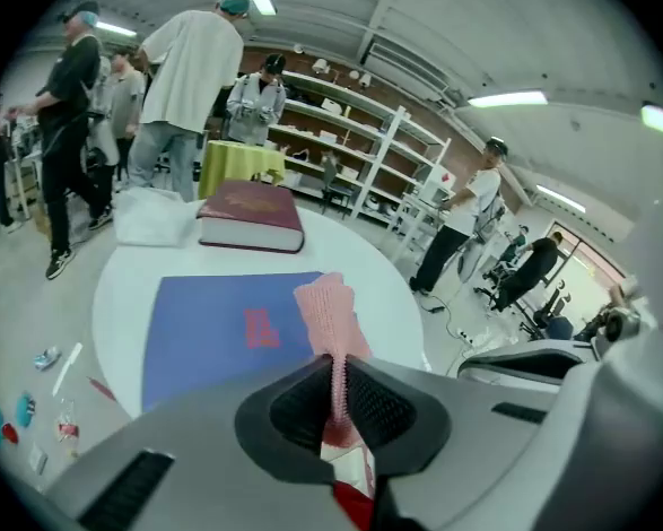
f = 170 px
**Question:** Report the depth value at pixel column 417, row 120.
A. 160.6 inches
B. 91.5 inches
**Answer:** B

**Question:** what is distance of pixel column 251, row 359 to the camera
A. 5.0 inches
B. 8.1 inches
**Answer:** A

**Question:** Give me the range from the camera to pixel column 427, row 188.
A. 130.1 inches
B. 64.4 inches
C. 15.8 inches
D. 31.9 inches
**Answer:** B

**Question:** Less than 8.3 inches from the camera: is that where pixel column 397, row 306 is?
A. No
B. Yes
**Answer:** A

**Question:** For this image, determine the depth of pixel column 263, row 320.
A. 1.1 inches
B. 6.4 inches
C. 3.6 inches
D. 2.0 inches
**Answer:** B

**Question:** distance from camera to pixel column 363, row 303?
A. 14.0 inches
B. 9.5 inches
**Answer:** B

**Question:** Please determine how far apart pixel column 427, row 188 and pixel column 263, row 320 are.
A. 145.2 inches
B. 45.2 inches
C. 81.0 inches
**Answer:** C

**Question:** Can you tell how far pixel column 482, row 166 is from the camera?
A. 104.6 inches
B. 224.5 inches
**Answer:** A

